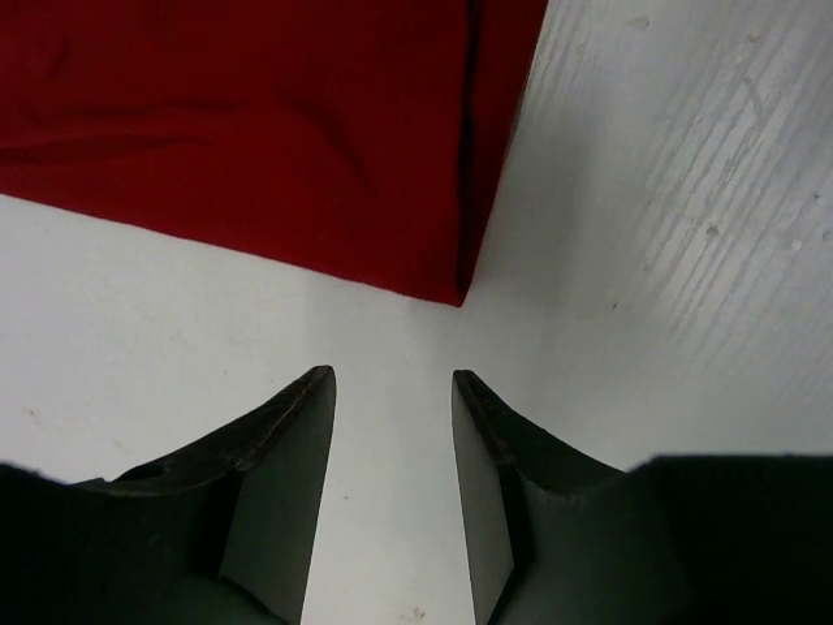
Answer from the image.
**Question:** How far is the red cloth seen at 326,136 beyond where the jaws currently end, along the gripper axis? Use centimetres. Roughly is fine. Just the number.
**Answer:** 7

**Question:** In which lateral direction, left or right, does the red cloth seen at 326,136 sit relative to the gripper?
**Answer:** left

